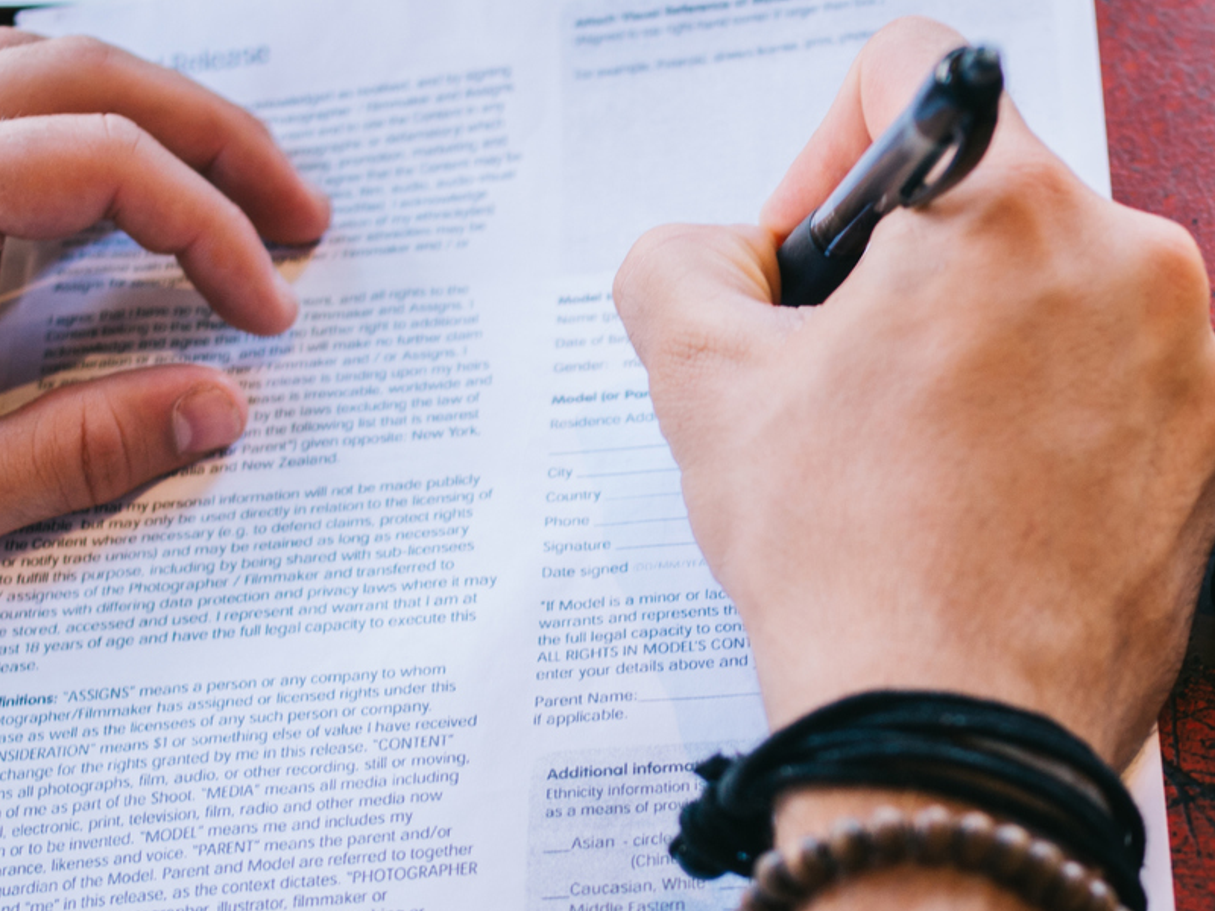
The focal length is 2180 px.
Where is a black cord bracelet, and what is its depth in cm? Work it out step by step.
Pixel: (925, 762)
Edges: (706, 776), (1124, 788)
Apparent size = √((1124 − 706)² + (788 − 776)²) = 418 px
Physical size ≈ 6.3 cm
Distance = focal length × physical size ÷ apparent size = 2180 × 6.3 ÷ 418 = 32.9 cm
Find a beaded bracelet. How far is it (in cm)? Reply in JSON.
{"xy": [948, 854], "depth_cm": 32.1}
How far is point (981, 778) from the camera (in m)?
0.324
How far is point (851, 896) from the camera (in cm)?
32.8
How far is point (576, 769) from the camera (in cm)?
38.2
